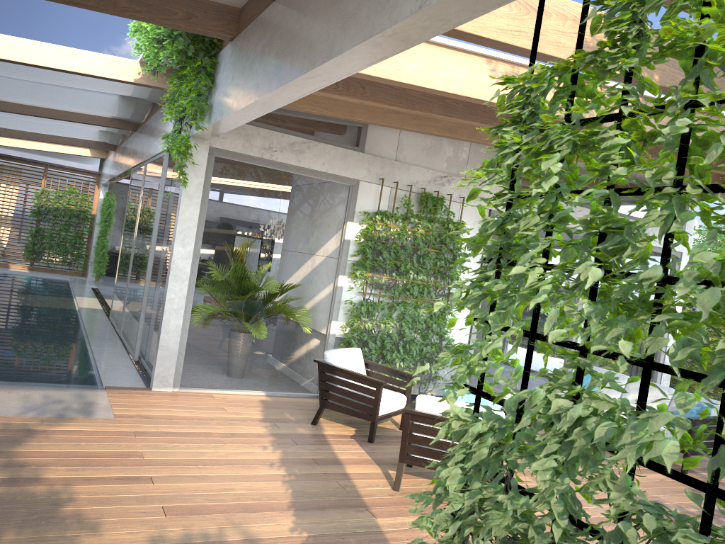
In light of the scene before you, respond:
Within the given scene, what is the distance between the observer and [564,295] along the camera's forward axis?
1.69 m

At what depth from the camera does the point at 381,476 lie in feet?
16.7

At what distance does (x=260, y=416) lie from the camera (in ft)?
20.7

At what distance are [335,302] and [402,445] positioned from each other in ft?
9.62

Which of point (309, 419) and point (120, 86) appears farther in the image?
point (120, 86)

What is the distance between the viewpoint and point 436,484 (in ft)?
6.95

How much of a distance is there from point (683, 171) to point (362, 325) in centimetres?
620

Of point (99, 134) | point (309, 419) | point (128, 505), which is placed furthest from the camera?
point (99, 134)

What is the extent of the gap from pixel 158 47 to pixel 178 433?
373 centimetres

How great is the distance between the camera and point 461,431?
6.61 ft

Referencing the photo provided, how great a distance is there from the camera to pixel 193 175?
261 inches

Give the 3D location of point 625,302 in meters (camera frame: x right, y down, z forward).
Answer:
(0.66, 0.08, 1.59)

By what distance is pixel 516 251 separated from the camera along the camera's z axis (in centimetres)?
185

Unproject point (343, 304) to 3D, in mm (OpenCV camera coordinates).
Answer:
(-235, 398, 7584)

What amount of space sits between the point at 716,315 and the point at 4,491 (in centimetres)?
395

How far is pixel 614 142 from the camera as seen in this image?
1.54 metres

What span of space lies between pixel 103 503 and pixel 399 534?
1840mm

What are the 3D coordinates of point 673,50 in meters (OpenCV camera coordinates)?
(0.74, -0.52, 1.49)

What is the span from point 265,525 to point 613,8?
3369mm

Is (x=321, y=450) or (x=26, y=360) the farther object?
(x=26, y=360)

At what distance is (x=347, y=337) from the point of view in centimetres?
738

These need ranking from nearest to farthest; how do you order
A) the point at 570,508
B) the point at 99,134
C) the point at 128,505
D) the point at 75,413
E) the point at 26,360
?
the point at 570,508 → the point at 128,505 → the point at 75,413 → the point at 26,360 → the point at 99,134

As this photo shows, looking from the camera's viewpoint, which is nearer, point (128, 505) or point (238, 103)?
point (128, 505)
